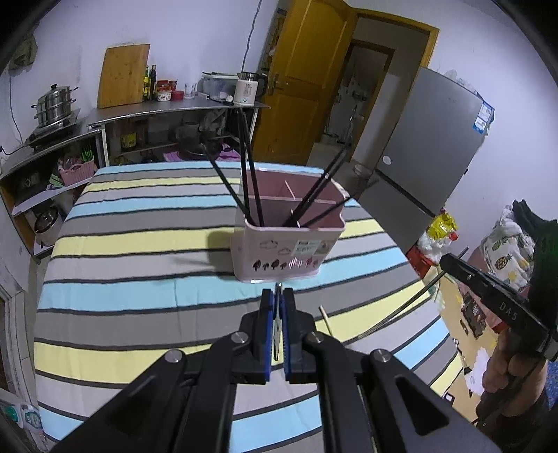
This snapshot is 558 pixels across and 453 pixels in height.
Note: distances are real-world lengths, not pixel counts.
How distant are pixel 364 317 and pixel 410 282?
0.169 metres

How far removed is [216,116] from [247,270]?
1539mm

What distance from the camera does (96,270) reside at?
9.69 inches

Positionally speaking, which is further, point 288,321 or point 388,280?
point 388,280

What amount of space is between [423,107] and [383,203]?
66.5cm

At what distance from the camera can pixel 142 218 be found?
34.5cm

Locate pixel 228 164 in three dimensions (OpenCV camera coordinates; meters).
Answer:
(-0.136, -0.216, 0.584)

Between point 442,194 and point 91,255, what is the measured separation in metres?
1.427

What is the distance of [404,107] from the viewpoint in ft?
2.897

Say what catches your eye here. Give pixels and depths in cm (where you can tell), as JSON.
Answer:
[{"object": "thin metal utensil", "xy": [277, 315]}, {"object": "striped tablecloth", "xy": [140, 251], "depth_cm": 29.9}, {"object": "pink utensil holder", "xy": [289, 244], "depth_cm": 28.5}, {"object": "long thin rod", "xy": [413, 298]}]

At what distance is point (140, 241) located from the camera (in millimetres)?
311

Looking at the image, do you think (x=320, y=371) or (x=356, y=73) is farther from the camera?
(x=356, y=73)

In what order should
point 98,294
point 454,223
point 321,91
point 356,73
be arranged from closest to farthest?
point 98,294
point 454,223
point 321,91
point 356,73

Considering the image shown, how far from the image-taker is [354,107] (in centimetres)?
336.2

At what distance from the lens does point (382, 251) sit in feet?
1.455

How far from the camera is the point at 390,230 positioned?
4.070 ft

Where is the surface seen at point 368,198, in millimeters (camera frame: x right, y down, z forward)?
(598, -268, 1288)

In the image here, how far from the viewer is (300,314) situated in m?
0.097
